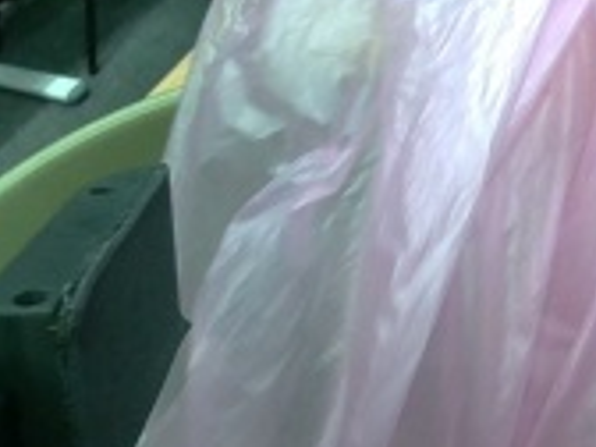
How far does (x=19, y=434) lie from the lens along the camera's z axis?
0.075 m

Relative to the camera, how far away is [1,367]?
0.074 m

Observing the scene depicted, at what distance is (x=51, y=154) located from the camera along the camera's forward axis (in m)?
0.239

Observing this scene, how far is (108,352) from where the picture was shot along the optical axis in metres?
0.082

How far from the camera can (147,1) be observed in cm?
212.0

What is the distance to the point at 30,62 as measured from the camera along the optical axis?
2038 millimetres

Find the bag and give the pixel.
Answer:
(434,225)

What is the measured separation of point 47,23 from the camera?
2.170 metres

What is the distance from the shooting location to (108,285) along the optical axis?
0.270 ft
